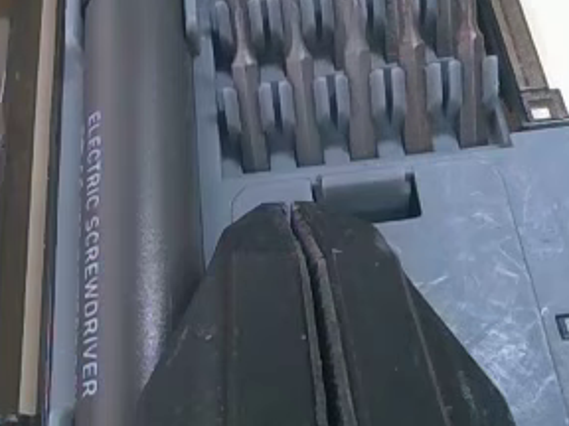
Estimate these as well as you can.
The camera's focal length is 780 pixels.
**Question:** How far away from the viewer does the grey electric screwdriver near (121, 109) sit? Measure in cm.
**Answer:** 10.6 centimeters

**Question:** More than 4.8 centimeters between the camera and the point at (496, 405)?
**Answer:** Yep

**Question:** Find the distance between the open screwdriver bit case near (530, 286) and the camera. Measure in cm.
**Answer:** 10.1 centimeters

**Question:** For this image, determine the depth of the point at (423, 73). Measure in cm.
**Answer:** 11.6 centimeters

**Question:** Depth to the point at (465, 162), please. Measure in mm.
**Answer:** 109 millimeters

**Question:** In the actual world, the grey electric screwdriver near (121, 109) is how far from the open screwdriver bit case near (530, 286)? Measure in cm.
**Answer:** 5.8 centimeters

